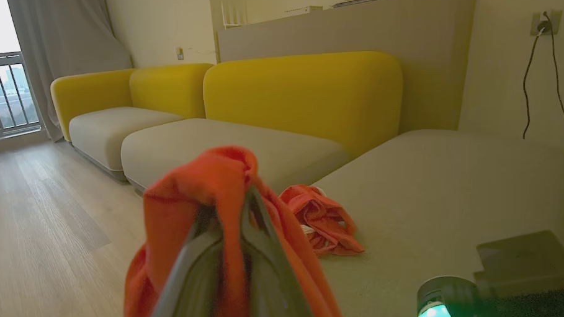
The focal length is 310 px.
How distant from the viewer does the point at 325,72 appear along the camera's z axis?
4.339ft

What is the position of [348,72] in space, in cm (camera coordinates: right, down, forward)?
(26.1, -34.6, 126.2)

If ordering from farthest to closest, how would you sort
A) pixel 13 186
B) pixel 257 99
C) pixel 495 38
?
pixel 13 186 > pixel 257 99 > pixel 495 38

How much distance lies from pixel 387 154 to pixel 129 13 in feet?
10.121

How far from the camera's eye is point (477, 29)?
1.300 metres

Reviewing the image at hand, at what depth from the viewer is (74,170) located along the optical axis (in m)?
2.084

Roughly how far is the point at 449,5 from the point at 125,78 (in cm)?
252.5

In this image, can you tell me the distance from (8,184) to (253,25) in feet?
6.734

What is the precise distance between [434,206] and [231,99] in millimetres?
1318

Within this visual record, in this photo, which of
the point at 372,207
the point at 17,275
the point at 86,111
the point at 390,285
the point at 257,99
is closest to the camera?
the point at 390,285

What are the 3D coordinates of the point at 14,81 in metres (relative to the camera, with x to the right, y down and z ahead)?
(-2.827, -0.820, 2.803)

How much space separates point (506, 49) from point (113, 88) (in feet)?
9.031

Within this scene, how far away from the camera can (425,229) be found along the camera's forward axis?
61.9cm

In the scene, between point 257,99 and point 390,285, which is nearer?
point 390,285

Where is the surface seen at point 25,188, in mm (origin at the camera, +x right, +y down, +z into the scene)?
(-1738, 205, 1820)

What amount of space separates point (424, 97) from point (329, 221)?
3.372 feet

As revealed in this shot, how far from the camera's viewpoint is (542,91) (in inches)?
48.08

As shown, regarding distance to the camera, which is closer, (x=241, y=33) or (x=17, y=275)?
(x=17, y=275)

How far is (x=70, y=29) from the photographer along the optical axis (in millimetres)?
2865

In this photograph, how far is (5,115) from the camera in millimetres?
2794

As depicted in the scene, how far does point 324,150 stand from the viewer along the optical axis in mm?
1174

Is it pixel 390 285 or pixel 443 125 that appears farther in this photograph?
pixel 443 125

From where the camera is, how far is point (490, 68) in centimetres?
130.6
